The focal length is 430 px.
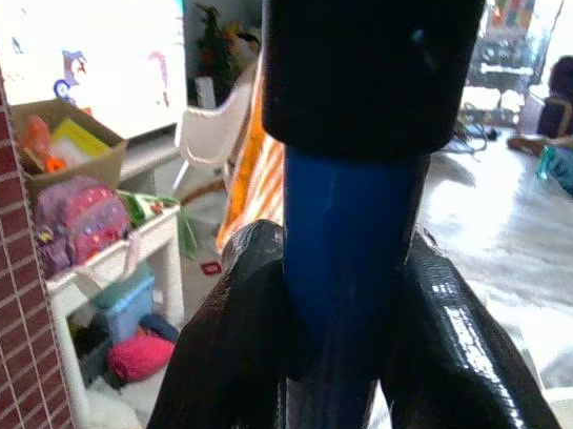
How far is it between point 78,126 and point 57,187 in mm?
297

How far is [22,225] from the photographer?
0.706 metres

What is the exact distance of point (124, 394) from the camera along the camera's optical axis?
111.8 cm

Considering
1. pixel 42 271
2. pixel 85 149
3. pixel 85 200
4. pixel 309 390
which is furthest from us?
pixel 85 149

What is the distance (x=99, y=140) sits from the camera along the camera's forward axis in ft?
3.859

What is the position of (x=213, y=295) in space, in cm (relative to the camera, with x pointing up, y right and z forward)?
(-1.3, -1.2, 6.8)

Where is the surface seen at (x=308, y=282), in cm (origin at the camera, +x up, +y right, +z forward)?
(-1.1, 0.3, 6.7)

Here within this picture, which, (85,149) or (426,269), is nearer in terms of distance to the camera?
(426,269)

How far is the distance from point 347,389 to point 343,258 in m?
0.034

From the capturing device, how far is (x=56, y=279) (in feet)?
2.880

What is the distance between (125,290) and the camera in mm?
1218

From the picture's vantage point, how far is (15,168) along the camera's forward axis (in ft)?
2.205

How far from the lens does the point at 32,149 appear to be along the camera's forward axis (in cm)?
102.9

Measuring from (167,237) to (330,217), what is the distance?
1206mm

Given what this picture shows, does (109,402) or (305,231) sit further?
(109,402)

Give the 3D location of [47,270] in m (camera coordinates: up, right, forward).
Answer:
(-0.117, -0.496, 0.882)

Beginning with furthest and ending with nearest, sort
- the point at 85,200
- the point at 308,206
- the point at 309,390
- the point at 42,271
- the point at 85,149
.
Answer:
1. the point at 85,149
2. the point at 85,200
3. the point at 42,271
4. the point at 309,390
5. the point at 308,206

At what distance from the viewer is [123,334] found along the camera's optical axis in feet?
4.006

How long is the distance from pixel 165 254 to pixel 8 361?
54.0 cm

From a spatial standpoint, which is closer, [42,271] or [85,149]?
[42,271]

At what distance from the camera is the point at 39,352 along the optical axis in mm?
794

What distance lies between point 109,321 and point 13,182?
1.958ft

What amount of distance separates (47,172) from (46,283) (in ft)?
0.889
